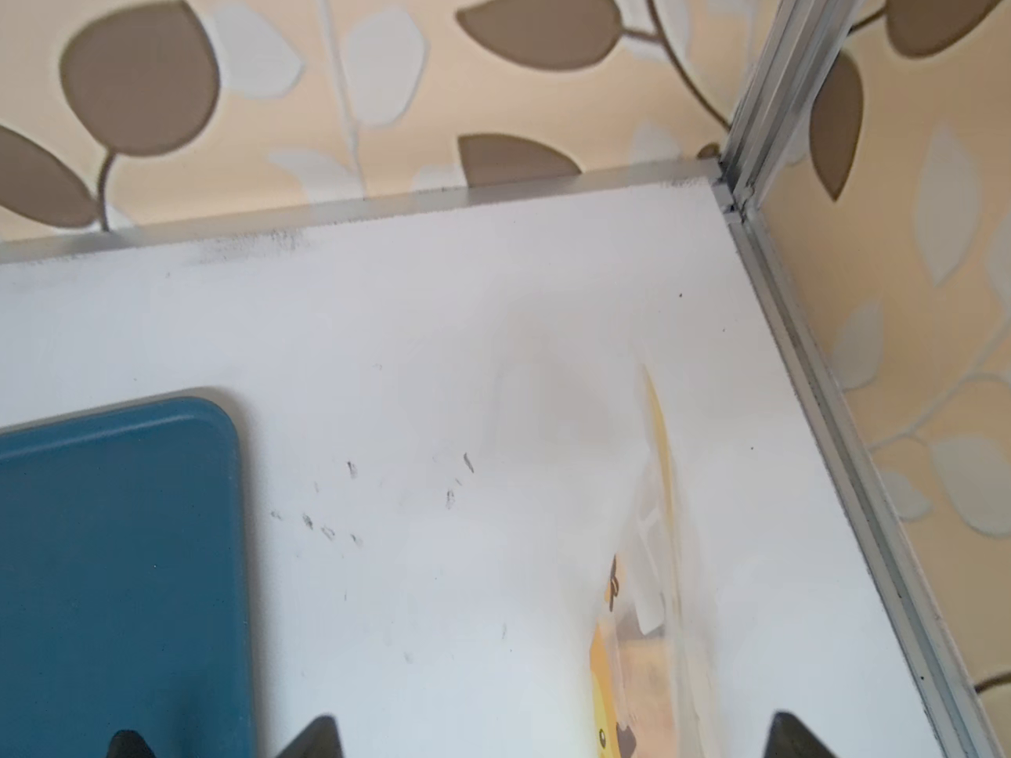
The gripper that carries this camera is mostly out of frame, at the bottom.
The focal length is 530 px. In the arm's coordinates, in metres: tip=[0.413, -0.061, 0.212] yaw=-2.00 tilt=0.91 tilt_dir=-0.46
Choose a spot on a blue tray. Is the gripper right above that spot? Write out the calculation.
Blue tray: pixel (75, 530)
Where the gripper would land: (530, 729)
Gap right in the picture ≈ -0.261 m
Gap up in the picture ≈ 0.092 m
Picture right, in the arm's axes = (cos(yaw), sin(yaw)) = (cos(-2.00), sin(-2.00)) = (-0.416, -0.909)
Picture up, in the arm's axes = (-sin(yaw), cos(yaw)) = (0.909, -0.416)
Move = gap right * picture right + gap up * picture up = -0.261 * (-0.416, -0.909) + 0.092 * (0.909, -0.416) = (0.192, 0.199) m
Goal = tip + move = (0.413, -0.061) + (0.192, 0.199) = (0.605, 0.138) m
Length of the move = sqrt(0.192^2 + 0.199^2) = 0.277 m
Lined up (within 0.02 m)? 0.277 >= 0.02, so no
